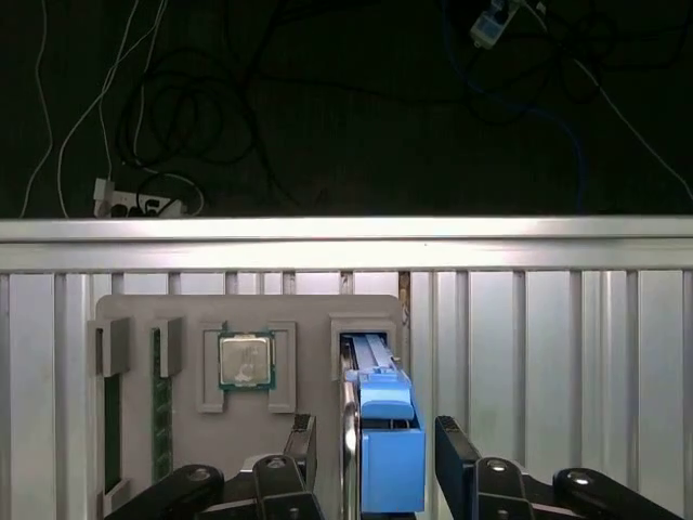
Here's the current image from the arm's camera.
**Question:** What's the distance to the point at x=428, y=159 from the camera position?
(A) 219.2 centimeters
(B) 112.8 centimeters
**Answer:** (B) 112.8 centimeters

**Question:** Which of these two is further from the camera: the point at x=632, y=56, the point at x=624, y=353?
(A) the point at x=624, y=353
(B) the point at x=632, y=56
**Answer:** (B) the point at x=632, y=56

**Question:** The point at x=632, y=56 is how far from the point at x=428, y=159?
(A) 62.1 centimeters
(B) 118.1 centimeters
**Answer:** (A) 62.1 centimeters

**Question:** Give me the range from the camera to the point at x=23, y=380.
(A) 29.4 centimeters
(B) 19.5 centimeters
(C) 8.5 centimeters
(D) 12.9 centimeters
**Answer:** (A) 29.4 centimeters

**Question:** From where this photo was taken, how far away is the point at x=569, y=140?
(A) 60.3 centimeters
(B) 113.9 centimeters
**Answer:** (B) 113.9 centimeters

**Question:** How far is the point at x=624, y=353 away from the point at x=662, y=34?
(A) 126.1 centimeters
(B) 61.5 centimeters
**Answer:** (A) 126.1 centimeters

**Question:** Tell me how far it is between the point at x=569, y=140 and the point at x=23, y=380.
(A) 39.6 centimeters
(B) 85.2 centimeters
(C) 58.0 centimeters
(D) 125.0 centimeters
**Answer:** (D) 125.0 centimeters

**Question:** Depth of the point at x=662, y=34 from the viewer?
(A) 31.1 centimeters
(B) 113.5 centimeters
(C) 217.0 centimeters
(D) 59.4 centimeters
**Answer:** (B) 113.5 centimeters

